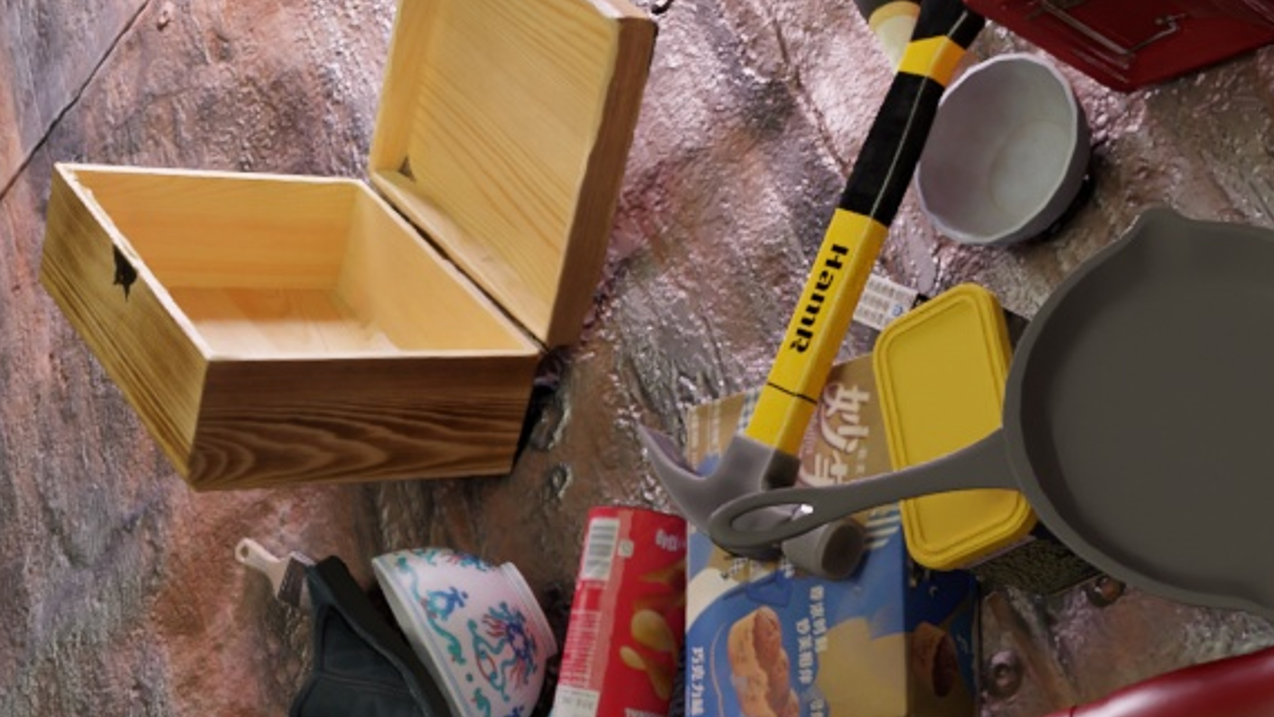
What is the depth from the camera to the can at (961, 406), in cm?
103.7
